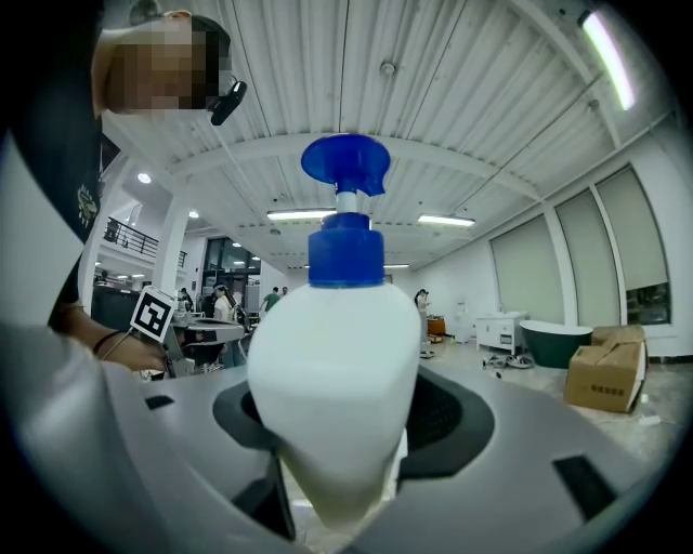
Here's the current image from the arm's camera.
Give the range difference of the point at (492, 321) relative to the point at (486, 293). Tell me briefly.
Close to -0.62 m.
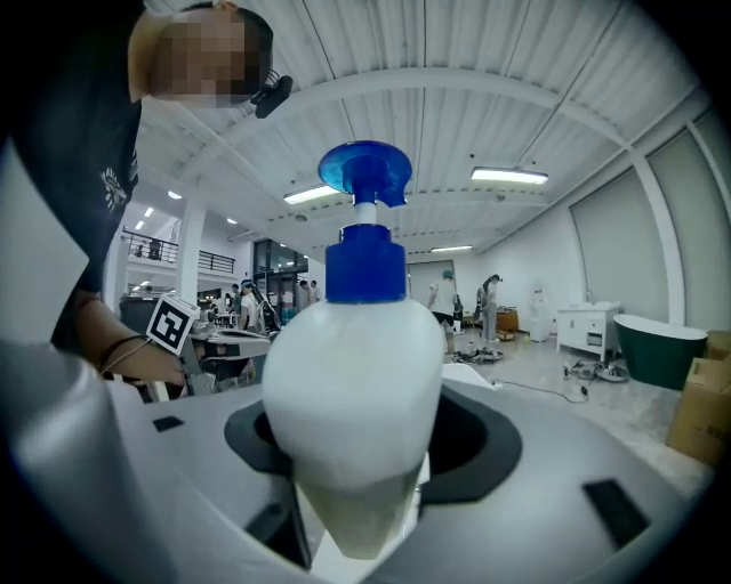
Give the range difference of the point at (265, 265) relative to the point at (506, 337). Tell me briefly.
Close to 4.57 m.
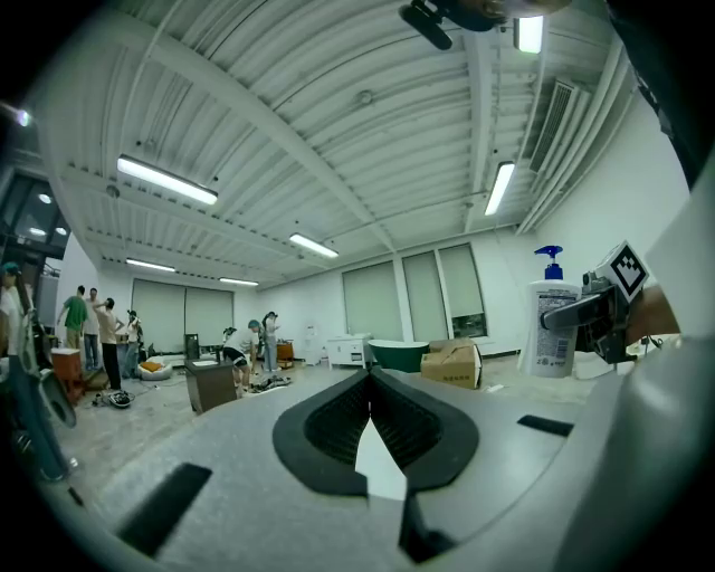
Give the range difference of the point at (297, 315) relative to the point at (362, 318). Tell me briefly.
Close to 0.78 m.
